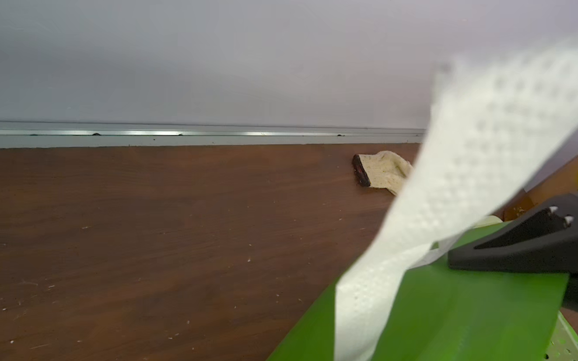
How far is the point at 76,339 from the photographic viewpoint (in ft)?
0.904

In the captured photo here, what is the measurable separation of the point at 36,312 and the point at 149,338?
0.311ft

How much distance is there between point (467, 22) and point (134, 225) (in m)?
0.530

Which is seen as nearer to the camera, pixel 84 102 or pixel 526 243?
pixel 526 243

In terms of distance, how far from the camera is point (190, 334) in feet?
0.976

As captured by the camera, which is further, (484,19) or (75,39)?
(484,19)

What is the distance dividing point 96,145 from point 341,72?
0.338 m

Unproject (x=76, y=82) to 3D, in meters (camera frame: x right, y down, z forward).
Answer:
(-0.226, -0.095, 0.381)

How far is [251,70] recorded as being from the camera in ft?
1.397

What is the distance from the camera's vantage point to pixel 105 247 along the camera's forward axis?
13.00 inches

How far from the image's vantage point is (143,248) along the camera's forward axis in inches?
13.35

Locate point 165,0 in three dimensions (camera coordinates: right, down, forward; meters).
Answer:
(-0.116, -0.161, 0.343)

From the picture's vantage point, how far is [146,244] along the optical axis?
0.342m

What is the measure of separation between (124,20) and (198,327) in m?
0.297

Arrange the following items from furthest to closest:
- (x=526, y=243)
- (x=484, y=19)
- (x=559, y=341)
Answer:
(x=484, y=19) → (x=559, y=341) → (x=526, y=243)

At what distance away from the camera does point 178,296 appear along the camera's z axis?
1.042ft

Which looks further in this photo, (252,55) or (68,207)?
(252,55)

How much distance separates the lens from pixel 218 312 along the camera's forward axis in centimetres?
31.7

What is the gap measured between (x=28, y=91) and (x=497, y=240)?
465 mm

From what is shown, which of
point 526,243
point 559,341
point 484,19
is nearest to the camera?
point 526,243

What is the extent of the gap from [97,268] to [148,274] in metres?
0.045

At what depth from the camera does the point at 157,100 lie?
42.4 cm

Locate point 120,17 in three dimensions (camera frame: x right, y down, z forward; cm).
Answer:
(-15.9, -14.4, 34.3)
